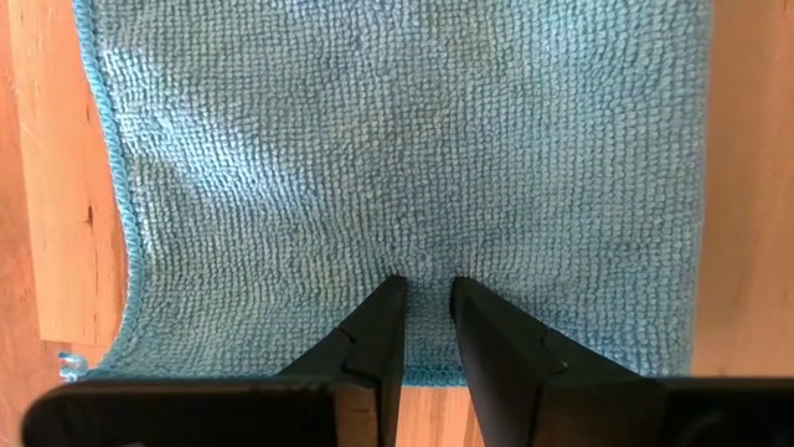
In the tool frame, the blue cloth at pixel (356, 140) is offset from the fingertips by 2.1 cm to the left, 4.2 cm up and 0.3 cm forward.
